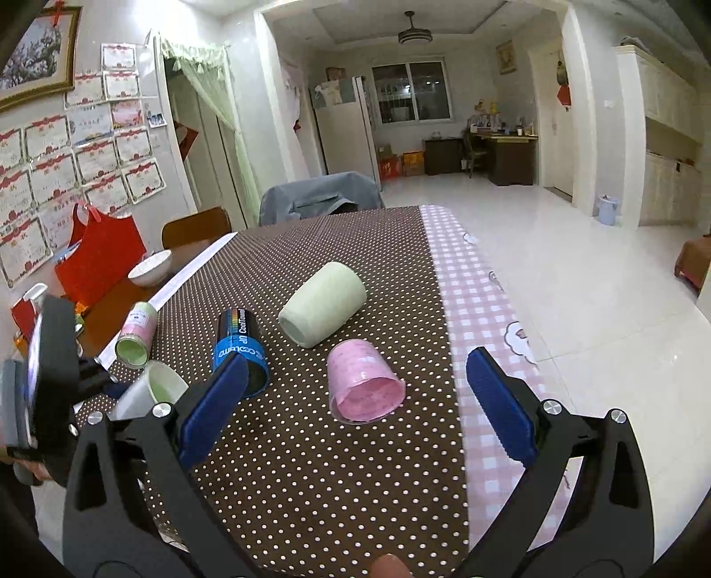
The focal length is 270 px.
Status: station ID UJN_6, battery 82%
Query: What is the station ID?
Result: UJN_6
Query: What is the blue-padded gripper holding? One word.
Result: Nothing
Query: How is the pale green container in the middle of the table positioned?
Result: Lying on its side
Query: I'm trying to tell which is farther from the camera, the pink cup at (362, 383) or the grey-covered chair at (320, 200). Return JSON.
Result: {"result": "grey-covered chair"}
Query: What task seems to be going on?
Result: Grippers seem to be picking up or arranging cups and cans on a table.
